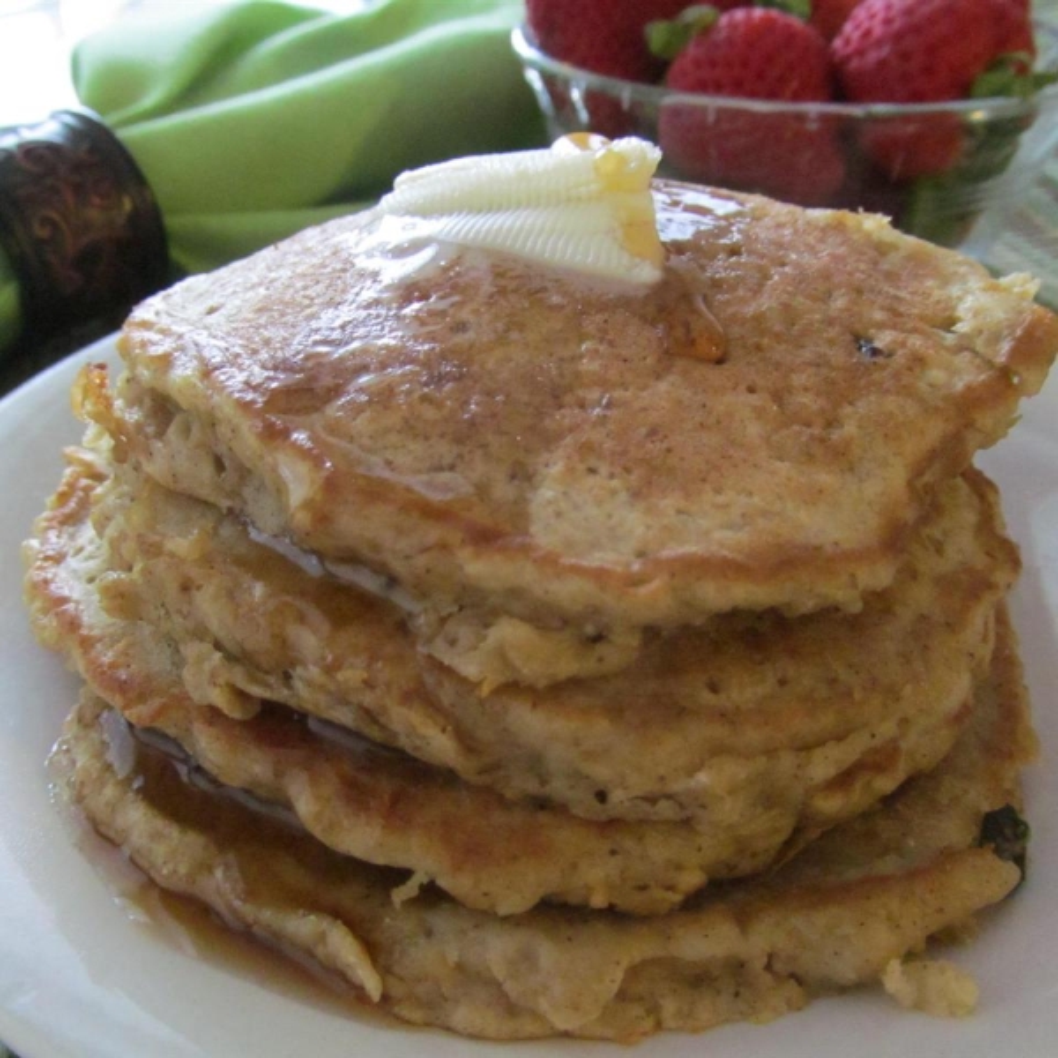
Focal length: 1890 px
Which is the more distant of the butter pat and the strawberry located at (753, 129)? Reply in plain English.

The strawberry sits farther back.

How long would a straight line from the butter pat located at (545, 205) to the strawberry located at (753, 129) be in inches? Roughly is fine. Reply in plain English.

Close to 4 inches.

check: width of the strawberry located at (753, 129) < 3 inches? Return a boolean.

true

